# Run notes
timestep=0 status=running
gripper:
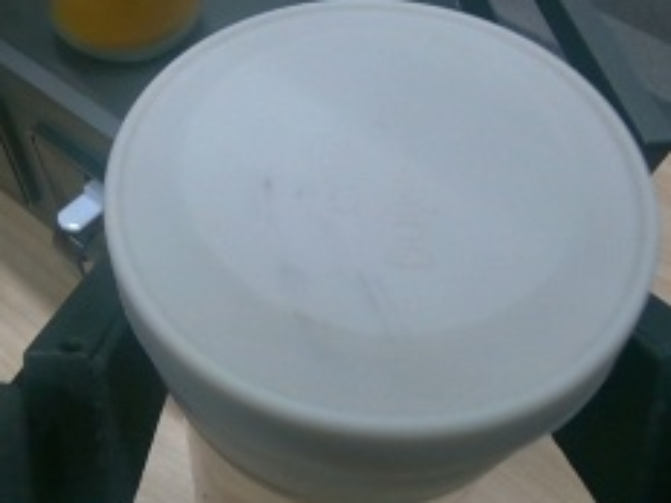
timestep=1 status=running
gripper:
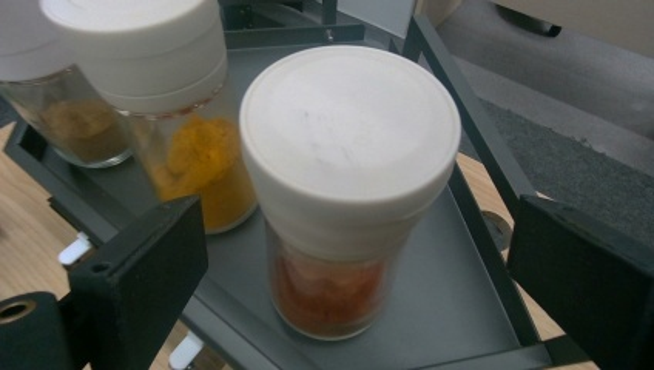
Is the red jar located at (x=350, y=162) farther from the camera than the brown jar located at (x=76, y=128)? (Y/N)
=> N.
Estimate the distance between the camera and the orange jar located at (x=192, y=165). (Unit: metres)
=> 0.152 meters.
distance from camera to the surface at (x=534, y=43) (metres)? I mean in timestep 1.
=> 1.674 meters.
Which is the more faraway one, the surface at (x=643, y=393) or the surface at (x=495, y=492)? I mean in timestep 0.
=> The surface at (x=495, y=492).
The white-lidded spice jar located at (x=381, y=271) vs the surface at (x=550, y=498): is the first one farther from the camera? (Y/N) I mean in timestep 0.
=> N.
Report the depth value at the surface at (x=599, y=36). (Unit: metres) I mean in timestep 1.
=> 1.149 meters.
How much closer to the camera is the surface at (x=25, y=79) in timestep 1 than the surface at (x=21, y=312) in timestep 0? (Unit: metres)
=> 0.153 meters.
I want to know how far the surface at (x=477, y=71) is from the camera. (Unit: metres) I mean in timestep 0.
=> 0.072 meters.
